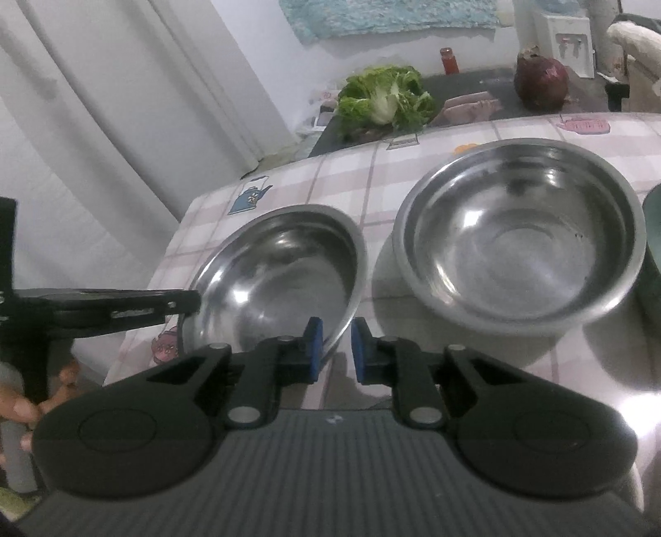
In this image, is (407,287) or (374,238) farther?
(374,238)

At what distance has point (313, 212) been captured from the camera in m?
0.211

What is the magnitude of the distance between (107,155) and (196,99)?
59.3 cm

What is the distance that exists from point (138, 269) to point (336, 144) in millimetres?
992

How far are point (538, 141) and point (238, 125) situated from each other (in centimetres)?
161.6

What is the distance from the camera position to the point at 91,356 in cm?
82.4

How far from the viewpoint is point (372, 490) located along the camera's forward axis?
0.037 meters

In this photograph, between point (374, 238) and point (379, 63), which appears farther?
point (379, 63)

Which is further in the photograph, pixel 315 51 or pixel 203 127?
pixel 315 51

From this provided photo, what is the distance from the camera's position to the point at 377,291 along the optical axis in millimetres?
229

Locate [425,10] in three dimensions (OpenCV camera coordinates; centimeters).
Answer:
(50.1, -135.4, 126.9)

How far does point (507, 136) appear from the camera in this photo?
280 millimetres

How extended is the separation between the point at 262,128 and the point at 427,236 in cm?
156.9

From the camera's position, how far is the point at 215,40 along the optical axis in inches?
45.69

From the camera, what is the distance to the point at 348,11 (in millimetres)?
1371

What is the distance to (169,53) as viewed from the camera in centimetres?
110.4

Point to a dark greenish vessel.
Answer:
(652,256)

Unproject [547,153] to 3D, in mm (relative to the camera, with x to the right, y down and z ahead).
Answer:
(158, -75, 181)
